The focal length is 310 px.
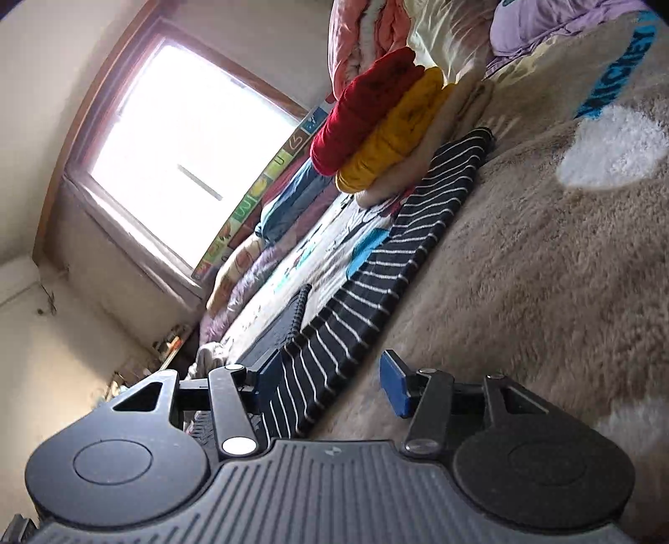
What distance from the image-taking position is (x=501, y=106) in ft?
0.835

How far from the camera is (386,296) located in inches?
7.76

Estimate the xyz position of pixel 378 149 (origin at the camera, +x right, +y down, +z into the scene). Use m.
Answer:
(0.056, -0.158, 0.344)

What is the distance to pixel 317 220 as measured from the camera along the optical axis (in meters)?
1.259

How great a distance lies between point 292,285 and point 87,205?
6.845ft

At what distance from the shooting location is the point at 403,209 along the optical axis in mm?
287

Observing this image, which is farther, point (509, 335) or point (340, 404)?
point (340, 404)

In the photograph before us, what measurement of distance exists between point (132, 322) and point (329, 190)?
1.976 meters

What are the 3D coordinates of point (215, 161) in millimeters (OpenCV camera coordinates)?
(-755, -783, 1821)

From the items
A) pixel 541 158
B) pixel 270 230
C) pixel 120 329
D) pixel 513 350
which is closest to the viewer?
pixel 513 350

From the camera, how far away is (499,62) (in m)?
0.353

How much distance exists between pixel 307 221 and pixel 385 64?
3.341 feet

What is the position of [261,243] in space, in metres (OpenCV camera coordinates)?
(-0.345, -0.191, 1.505)

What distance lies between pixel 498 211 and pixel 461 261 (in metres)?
0.037

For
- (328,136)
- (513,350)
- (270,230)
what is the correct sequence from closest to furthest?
1. (513,350)
2. (328,136)
3. (270,230)

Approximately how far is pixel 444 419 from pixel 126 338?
2.778m

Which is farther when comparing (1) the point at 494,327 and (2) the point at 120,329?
(2) the point at 120,329

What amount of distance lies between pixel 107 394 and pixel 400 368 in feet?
7.730

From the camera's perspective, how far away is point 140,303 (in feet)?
6.760

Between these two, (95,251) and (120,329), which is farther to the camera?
(120,329)

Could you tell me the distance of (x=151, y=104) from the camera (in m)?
1.643

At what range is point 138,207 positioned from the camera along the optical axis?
1898mm

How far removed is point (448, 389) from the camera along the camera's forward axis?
0.260ft
